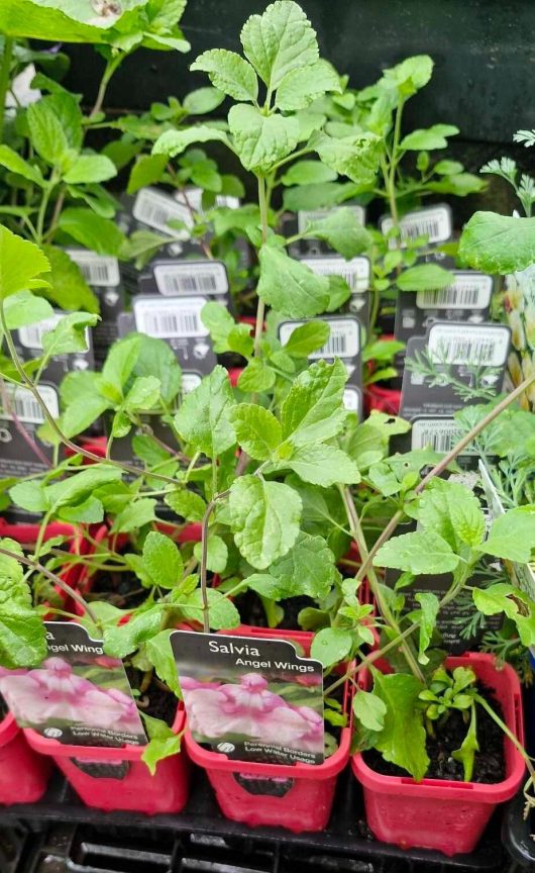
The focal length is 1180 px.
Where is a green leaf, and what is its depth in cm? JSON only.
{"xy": [402, 722], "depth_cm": 59.6}
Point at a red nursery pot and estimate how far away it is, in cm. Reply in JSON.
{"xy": [444, 797], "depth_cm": 59.3}
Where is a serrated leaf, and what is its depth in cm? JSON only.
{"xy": [263, 518], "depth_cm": 50.1}
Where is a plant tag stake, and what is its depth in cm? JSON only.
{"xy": [251, 697], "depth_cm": 58.8}
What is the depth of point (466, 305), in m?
0.778
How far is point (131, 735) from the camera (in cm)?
62.3
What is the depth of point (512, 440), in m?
0.624
